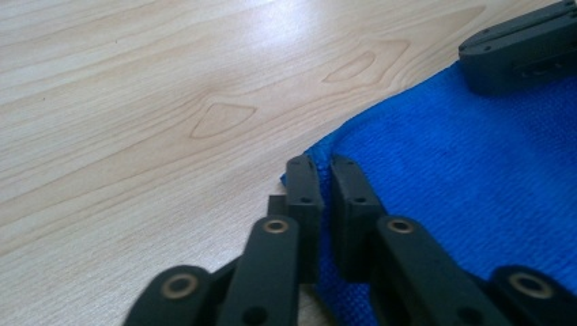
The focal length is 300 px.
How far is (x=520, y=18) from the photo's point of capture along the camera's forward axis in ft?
0.423

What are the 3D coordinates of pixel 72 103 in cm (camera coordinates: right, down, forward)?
(-9.3, -2.5, 12.6)

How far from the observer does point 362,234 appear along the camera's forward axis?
0.245 ft

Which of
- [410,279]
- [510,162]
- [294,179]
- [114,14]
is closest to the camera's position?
[410,279]

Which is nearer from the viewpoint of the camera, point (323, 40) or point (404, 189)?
point (404, 189)

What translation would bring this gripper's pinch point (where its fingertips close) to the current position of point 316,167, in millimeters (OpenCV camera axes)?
(-1, -6, -16)

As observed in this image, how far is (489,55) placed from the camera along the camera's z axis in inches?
5.02

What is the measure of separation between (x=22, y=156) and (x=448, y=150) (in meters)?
0.165

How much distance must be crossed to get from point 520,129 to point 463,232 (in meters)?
0.059

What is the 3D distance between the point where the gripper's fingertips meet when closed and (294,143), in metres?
0.023

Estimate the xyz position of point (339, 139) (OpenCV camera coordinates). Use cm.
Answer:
(1.9, -0.9, 11.3)

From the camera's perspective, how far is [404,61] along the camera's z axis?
0.159 meters

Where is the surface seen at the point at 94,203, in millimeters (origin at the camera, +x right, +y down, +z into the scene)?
(-71, 15, 108)

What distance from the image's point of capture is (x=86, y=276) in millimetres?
96

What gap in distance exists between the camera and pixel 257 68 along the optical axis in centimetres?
14.6

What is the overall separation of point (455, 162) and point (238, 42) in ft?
0.380

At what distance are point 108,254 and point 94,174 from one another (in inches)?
1.27

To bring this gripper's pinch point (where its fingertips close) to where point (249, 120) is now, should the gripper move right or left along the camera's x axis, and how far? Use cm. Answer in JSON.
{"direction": "left", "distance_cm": 2.7}

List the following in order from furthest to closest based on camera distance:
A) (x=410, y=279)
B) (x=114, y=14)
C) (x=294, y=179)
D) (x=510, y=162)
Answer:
(x=114, y=14) > (x=510, y=162) > (x=294, y=179) > (x=410, y=279)

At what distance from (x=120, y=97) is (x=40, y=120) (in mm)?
32

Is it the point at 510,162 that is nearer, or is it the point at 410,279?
the point at 410,279

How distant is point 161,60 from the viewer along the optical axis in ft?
0.465

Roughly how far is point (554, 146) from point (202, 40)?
16.3cm

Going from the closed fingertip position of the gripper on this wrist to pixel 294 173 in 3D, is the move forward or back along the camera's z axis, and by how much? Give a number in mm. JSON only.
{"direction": "back", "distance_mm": 23}

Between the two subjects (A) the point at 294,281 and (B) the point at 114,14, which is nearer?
(A) the point at 294,281

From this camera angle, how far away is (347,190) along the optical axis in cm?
8.0

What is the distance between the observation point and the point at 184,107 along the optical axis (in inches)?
5.14
